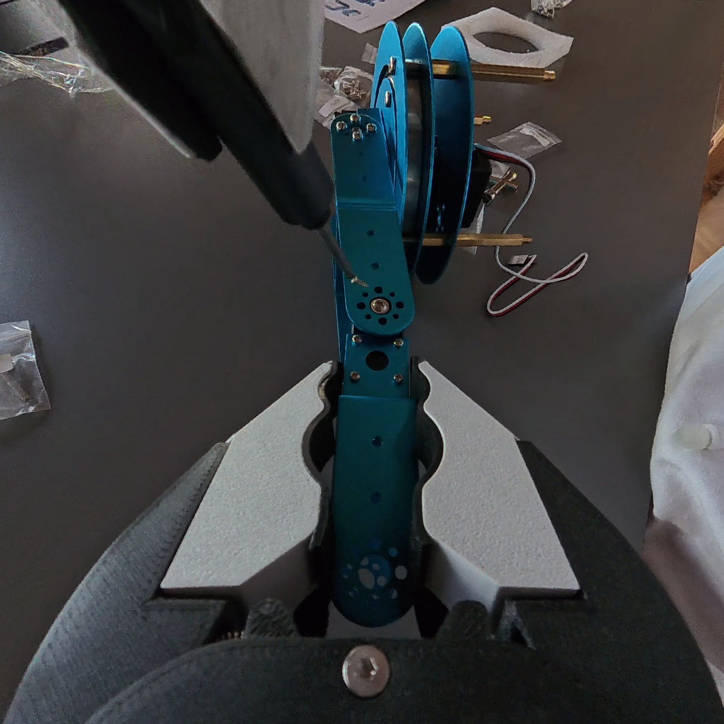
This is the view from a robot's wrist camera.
Where along the depth axis is the surface at 253,456, counting from the camera? Tell me briefly.
9.0 centimeters or so.
Which is closer to where the photo was taken from, the surface at 627,46 or the surface at 138,104? Answer in a sentence.
The surface at 138,104 is nearer.
Estimate the camera's range to the surface at 701,258. Tell me briefly.
Roughly 200.6 centimeters.
How long would a straight line from the surface at 138,104 to the surface at 627,46 be? Answer in a sentence.
They're about 70.5 centimeters apart.
